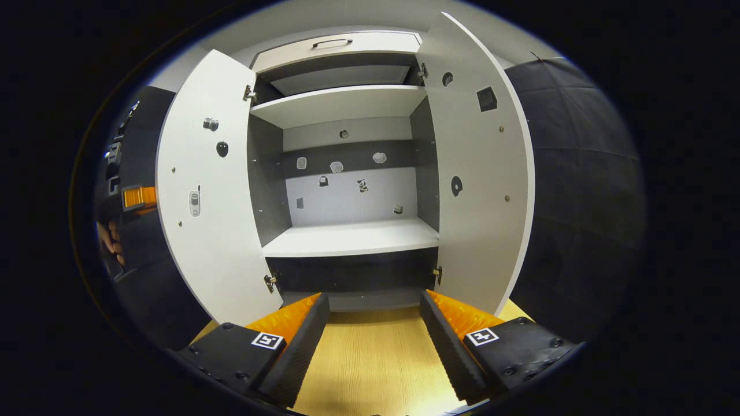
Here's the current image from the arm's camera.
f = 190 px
<question>the depth at the spot at pixel <388, 332> in inches?</question>
<answer>Approximately 17.6 in.</answer>
<question>Distance between the spot at pixel <314, 148> and the spot at pixel <437, 236> please
Measure in inches.</question>
<answer>Around 20.7 in, point to point.</answer>
<question>nearer the camera? the spot at pixel <407, 103> or the spot at pixel <314, 148></question>
<answer>Going with the spot at pixel <407, 103>.</answer>
<question>is the spot at pixel <219, 152> closer than 20 in to the camera</question>
<answer>Yes</answer>
<question>Where along the depth axis is the spot at pixel <437, 236>, counting from the camera in inches?</question>
<answer>Depth: 17.9 in.</answer>
<question>How much distance separates the camera from the spot at pixel <282, 181> in inches?</question>
<answer>Depth: 23.8 in.</answer>
